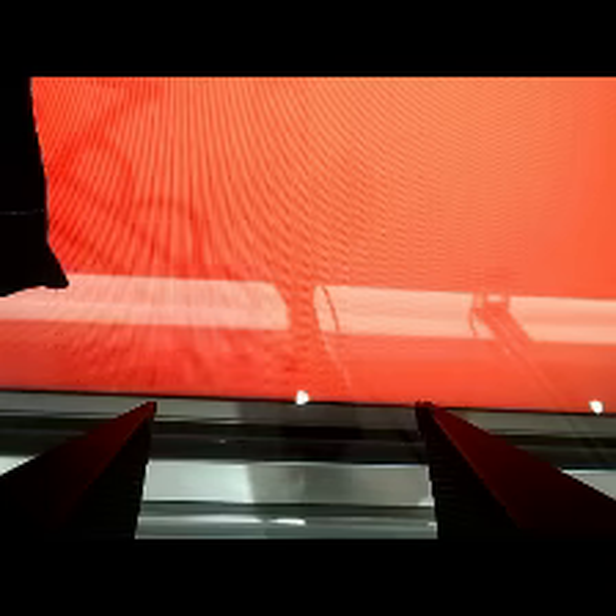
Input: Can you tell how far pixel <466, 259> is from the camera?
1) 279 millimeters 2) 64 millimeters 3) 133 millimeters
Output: 1) 279 millimeters
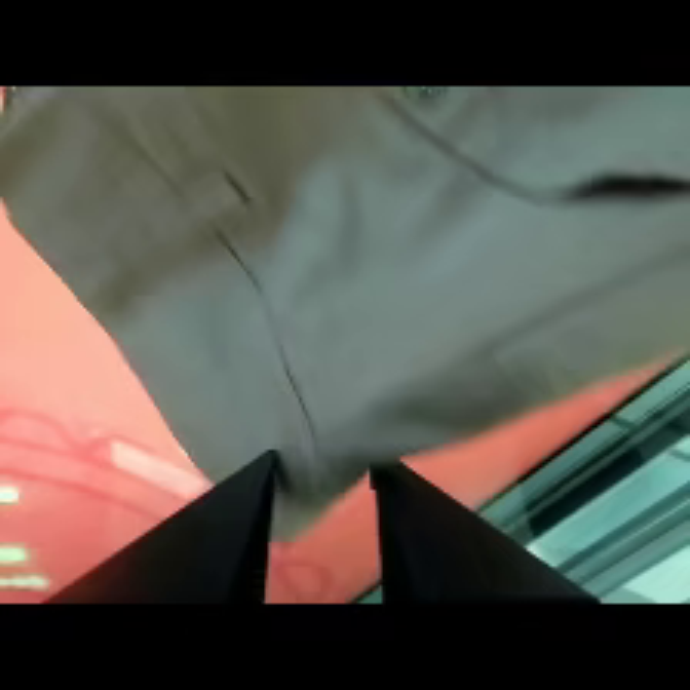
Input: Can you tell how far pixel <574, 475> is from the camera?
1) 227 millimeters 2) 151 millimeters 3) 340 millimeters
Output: 3) 340 millimeters
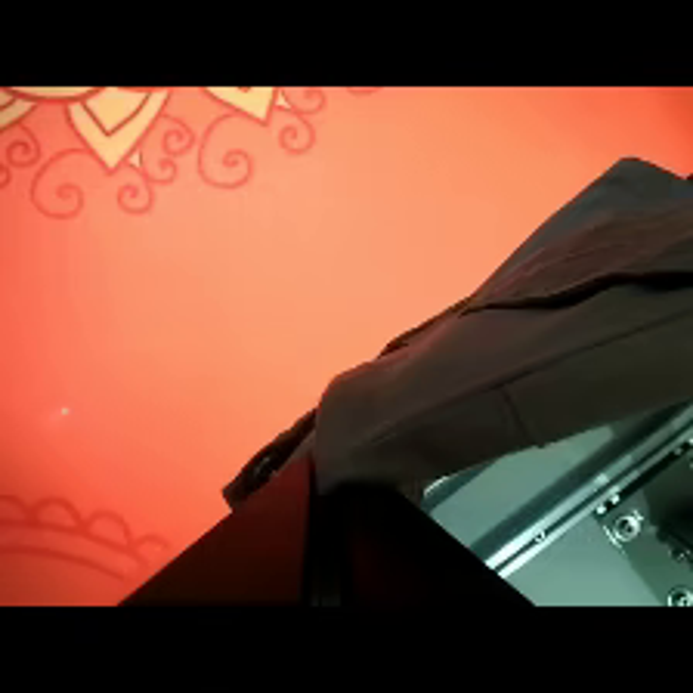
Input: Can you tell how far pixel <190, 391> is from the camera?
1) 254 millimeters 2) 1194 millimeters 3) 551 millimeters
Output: 3) 551 millimeters
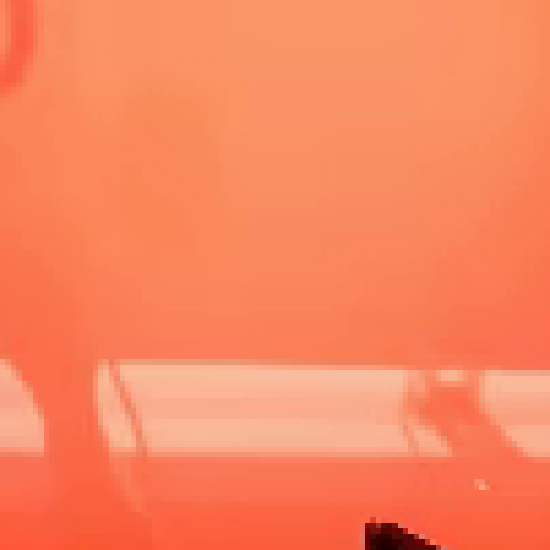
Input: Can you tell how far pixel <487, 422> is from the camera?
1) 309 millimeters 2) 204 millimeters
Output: 1) 309 millimeters
